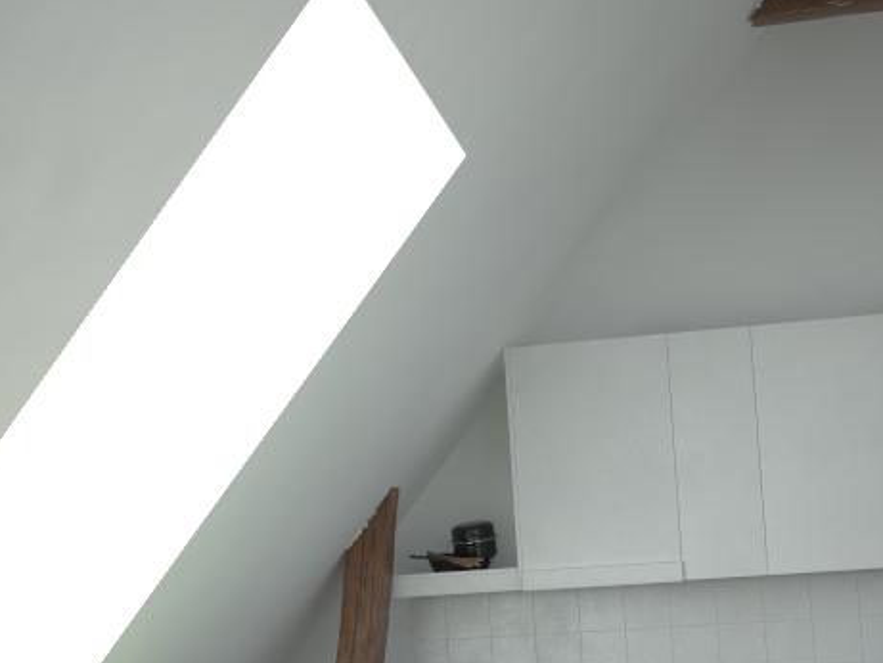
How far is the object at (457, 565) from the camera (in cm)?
657.4
